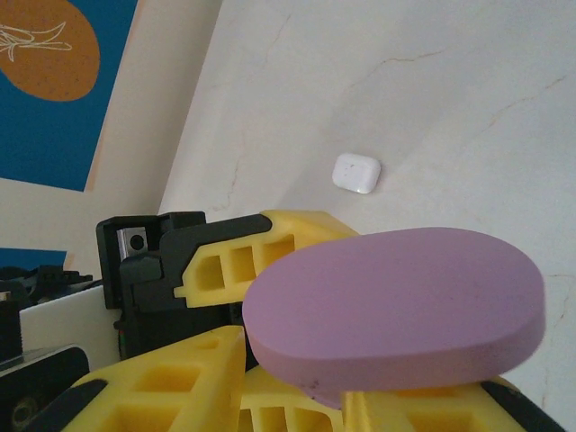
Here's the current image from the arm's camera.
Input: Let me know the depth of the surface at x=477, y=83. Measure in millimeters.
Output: 369 millimeters from the camera.
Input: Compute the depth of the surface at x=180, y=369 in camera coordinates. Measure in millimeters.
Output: Roughly 70 millimeters.
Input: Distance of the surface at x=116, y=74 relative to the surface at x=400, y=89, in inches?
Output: ~20.4 inches
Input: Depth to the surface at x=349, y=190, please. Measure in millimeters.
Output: Depth: 450 millimeters.
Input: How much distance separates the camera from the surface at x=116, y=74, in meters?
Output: Roughly 0.652 meters from the viewpoint.
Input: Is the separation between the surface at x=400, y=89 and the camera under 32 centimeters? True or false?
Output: False.
